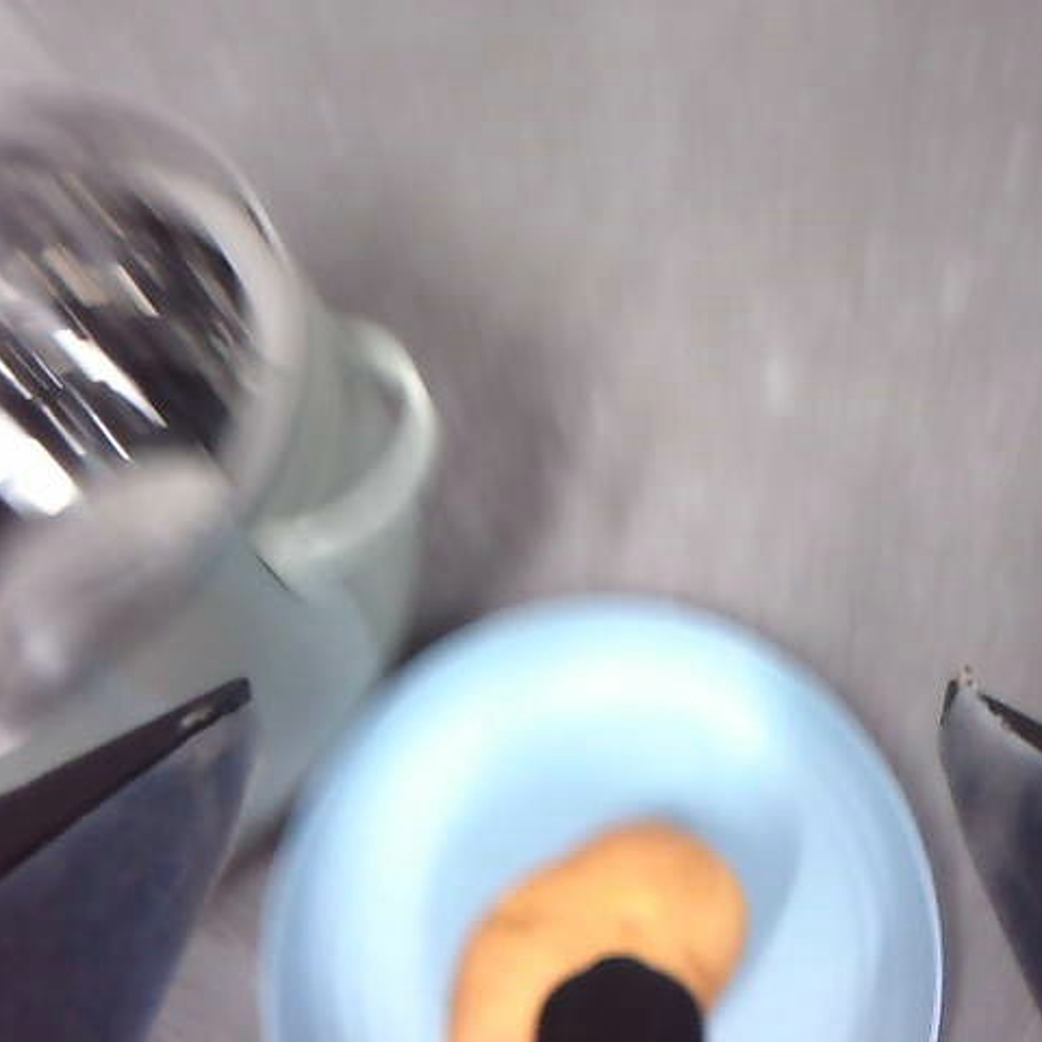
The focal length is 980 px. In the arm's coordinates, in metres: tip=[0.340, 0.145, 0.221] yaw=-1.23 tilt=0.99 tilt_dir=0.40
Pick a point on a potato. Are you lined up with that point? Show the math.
Potato: pixel (619, 915)
Going straight down, the gripper lands at: (648, 943)
Offset right in the picture: about -0.007 m
Offset up in the picture: about 0.007 m
Picture right, in the arm's axes = (cos(yaw), sin(yaw)) = (cos(-1.23), sin(-1.23)) = (0.334, -0.942)
Picture up, in the arm's axes = (-sin(yaw), cos(yaw)) = (0.942, 0.334)
Move = offset right * picture right + offset up * picture up = -0.007 * (0.334, -0.942) + 0.007 * (0.942, 0.334) = (0.004, 0.009) m
Goal = tip + move = (0.340, 0.145) + (0.004, 0.009) = (0.344, 0.154) m
Length of the move = sqrt(0.004^2 + 0.009^2) = 0.010 m
Lined up (within 0.02 m)? 0.010 < 0.02, so yes
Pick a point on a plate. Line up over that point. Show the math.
Plate: pixel (608, 719)
Going straight down, the gripper lands at: (648, 943)
Offset right in the picture: about -0.014 m
Offset up in the picture: about 0.083 m
Picture right, in the arm's axes = (cos(yaw), sin(yaw)) = (cos(-1.23), sin(-1.23)) = (0.334, -0.942)
Picture up, in the arm's axes = (-sin(yaw), cos(yaw)) = (0.942, 0.334)
Move = offset right * picture right + offset up * picture up = -0.014 * (0.334, -0.942) + 0.083 * (0.942, 0.334) = (0.074, 0.041) m
Goal = tip + move = (0.340, 0.145) + (0.074, 0.041) = (0.414, 0.186) m
Length of the move = sqrt(0.074^2 + 0.041^2) = 0.085 m
Already lined up (within 0.02 m)? 0.085 >= 0.02, so no
